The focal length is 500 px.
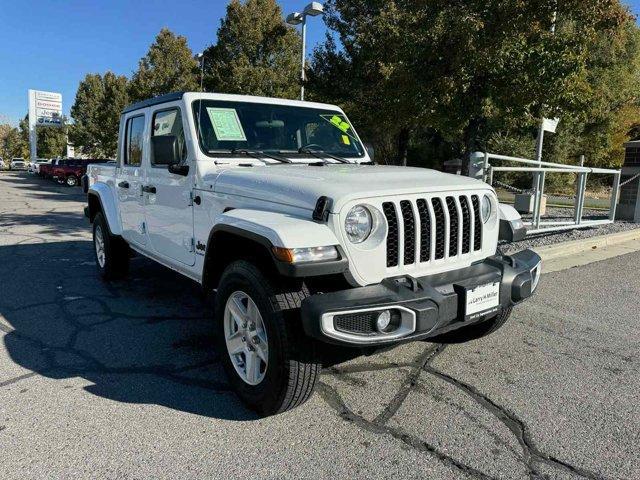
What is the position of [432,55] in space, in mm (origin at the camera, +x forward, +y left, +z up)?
(7648, -1730, 2838)

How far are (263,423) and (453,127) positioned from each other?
7331 millimetres

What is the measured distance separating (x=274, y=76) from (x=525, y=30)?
14150 millimetres

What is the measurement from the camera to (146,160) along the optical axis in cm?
460

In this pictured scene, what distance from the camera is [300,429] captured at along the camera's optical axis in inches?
109

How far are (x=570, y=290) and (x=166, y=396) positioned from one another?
465 cm

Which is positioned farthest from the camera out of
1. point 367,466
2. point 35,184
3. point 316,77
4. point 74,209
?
point 35,184

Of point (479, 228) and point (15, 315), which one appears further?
point (15, 315)

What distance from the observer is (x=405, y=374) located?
344cm

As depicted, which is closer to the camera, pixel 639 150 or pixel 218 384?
pixel 218 384

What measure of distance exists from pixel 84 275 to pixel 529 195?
10.1 metres

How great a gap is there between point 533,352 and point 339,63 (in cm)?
1489

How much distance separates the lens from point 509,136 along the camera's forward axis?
1022 inches

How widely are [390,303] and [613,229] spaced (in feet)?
29.7

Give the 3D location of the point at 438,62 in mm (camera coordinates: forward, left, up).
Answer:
(7793, -1857, 2782)

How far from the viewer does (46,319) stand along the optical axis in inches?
178

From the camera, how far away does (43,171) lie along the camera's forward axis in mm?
34000

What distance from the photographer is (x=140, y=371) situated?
3.47m

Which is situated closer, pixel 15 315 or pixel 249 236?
pixel 249 236

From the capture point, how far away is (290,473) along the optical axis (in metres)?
2.38

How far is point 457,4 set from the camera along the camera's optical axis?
762 centimetres

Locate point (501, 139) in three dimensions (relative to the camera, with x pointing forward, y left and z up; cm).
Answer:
(2569, -938, 519)

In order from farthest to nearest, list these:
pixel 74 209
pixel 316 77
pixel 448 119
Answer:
pixel 316 77 → pixel 74 209 → pixel 448 119
